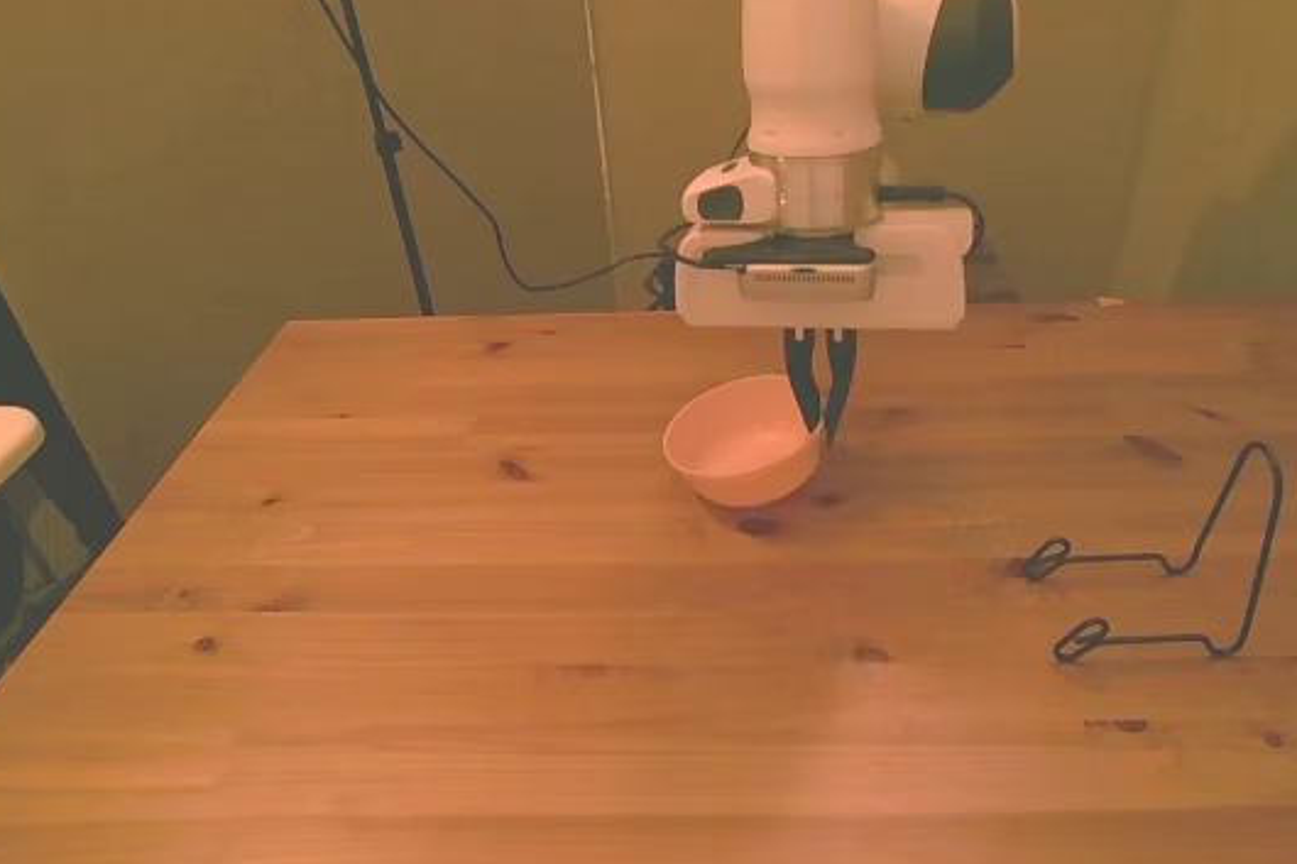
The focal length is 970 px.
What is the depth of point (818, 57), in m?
0.566
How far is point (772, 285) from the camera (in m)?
0.662
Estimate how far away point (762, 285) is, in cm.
66.3
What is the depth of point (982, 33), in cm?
61.4
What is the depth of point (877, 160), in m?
0.613
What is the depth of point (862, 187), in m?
0.609
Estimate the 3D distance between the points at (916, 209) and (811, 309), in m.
0.096
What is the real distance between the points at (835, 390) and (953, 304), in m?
0.106
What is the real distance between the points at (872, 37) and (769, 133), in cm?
8.2
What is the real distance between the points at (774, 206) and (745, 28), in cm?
10.9
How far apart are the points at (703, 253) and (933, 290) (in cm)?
15.6
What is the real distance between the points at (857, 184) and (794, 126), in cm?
5.5
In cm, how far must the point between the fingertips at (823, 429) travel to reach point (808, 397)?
3.5
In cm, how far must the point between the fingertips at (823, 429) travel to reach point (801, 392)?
4.0
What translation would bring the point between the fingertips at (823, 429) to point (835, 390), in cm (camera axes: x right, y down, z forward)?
0.5, -3.0, -2.9
